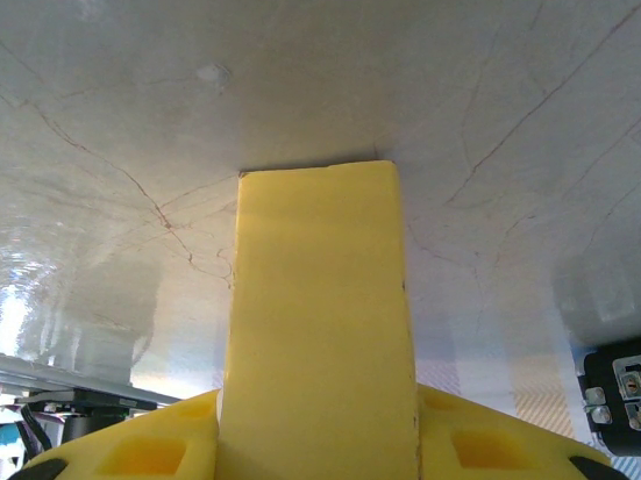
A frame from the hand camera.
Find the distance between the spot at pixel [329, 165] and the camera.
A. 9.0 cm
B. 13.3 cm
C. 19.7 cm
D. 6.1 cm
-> A
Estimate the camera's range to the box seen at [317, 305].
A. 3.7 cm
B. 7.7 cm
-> B
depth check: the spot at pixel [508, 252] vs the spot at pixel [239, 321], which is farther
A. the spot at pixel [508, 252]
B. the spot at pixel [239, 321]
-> A
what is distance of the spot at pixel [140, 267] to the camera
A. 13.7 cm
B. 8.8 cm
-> A
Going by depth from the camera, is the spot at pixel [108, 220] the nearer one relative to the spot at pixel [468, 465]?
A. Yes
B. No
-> B
